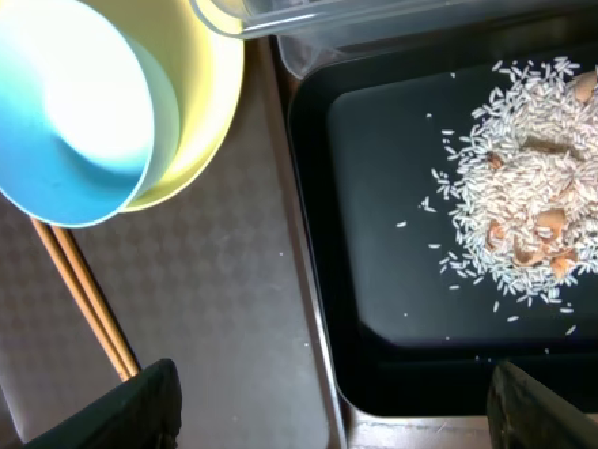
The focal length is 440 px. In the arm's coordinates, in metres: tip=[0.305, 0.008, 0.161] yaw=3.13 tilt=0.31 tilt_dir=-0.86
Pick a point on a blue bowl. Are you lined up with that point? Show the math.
Blue bowl: pixel (59, 109)
Where the gripper would land: (390, 239)
Gap right in the picture ≈ -0.213 m
Gap up in the picture ≈ 0.078 m
Picture right, in the arm's axes = (cos(yaw), sin(yaw)) = (cos(3.13), sin(3.13)) = (-1.000, 0.012)
Picture up, in the arm's axes = (-sin(yaw), cos(yaw)) = (-0.012, -1.000)
Move = gap right × picture right + gap up × picture up = -0.213 × (-1.000, 0.012) + 0.078 × (-0.012, -1.000) = (0.212, -0.081) m
Target = tip + move = (0.305, 0.008) + (0.212, -0.081) = (0.517, -0.073) m
Distance to move = √(0.212² + (-0.081)²) = 0.227 m
Lined up (within 0.02 m)? 0.227 ≥ 0.02, so no
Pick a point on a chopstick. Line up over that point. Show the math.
Chopstick: pixel (63, 251)
Where the gripper would land: (390, 239)
Gap right in the picture ≈ -0.233 m
Gap up in the picture ≈ -0.020 m
Picture right, in the arm's axes = (cos(yaw), sin(yaw)) = (cos(3.13), sin(3.13)) = (-1.000, 0.012)
Picture up, in the arm's axes = (-sin(yaw), cos(yaw)) = (-0.012, -1.000)
Move = gap right × picture right + gap up × picture up = -0.233 × (-1.000, 0.012) + (-0.020) × (-0.012, -1.000) = (0.233, 0.017) m
Target = tip + move = (0.305, 0.008) + (0.233, 0.017) = (0.538, 0.025) m
Distance to move = √(0.233² + 0.017²) = 0.234 m
Lined up to begin with (within 0.02 m)? 0.234 ≥ 0.02, so no
